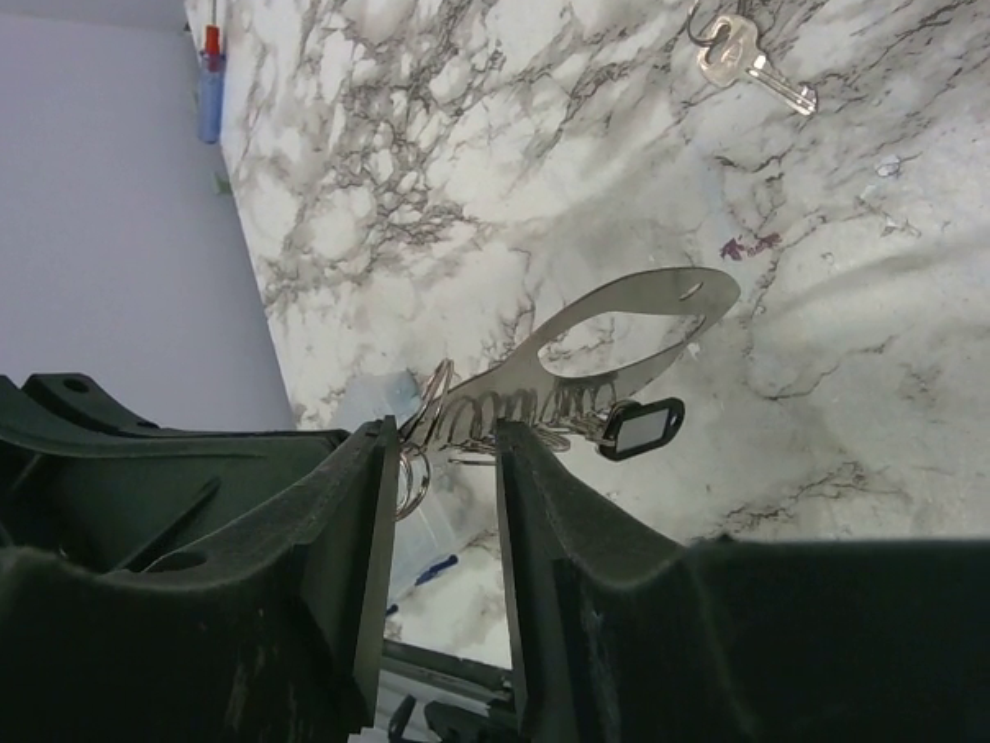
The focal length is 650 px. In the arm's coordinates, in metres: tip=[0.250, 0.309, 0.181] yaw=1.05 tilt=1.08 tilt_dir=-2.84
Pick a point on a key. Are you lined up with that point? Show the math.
Key: at (740, 58)
Where the gripper would land, going straight down: (804, 342)
Error right in the image ≈ -0.032 m
Error up in the image ≈ 0.106 m
Image right, in the arm's axes = (cos(yaw), sin(yaw)) = (cos(1.05), sin(1.05)) = (0.498, 0.867)
Image up, in the arm's axes = (-sin(yaw), cos(yaw)) = (-0.867, 0.498)
Move = error right · image right + error up · image up = -0.032 · (0.498, 0.867) + 0.106 · (-0.867, 0.498) = (-0.108, 0.025) m
Target = tip + move = (0.250, 0.309) + (-0.108, 0.025) = (0.142, 0.334) m
Distance to move = √((-0.108)² + 0.025²) = 0.111 m
Lined up (within 0.02 m)? 0.111 ≥ 0.02, so no
